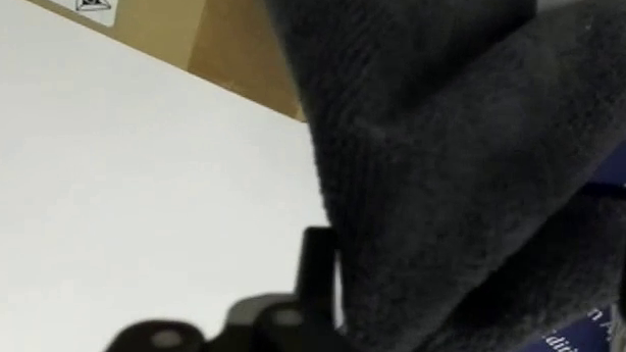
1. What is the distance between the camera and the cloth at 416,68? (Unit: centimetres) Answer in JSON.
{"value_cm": 19.7}
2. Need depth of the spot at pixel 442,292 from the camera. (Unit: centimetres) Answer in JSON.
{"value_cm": 16.5}
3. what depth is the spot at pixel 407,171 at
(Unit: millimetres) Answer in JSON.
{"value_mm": 171}
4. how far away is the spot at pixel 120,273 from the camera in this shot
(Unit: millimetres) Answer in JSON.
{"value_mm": 427}
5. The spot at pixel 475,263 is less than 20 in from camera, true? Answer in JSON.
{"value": true}
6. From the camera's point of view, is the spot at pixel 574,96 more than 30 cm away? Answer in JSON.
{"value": false}
